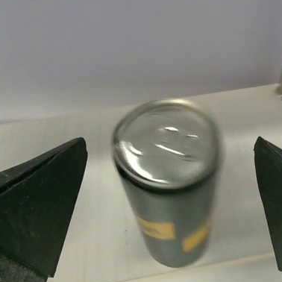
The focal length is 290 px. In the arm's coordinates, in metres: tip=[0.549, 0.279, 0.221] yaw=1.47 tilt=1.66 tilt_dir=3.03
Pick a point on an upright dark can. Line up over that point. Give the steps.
Upright dark can: at (167, 186)
Where the gripper would land: (168, 146)
Gap right in the image ≈ 0.000 m
Gap up in the image ≈ -0.024 m
Image right, in the arm's axes = (cos(yaw), sin(yaw)) = (cos(1.47), sin(1.47)) = (0.101, 0.995)
Image up, in the arm's axes = (-sin(yaw), cos(yaw)) = (-0.995, 0.101)
Move = gap right × image right + gap up × image up = 0.000 × (0.101, 0.995) + (-0.024) × (-0.995, 0.101) = (0.024, -0.002) m
New position = tip + move = (0.549, 0.279) + (0.024, -0.002) = (0.573, 0.277) m
Distance to move = √(0.024² + (-0.002)²) = 0.024 m
Lined up already (within 0.02 m)? 0.024 ≥ 0.02, so no
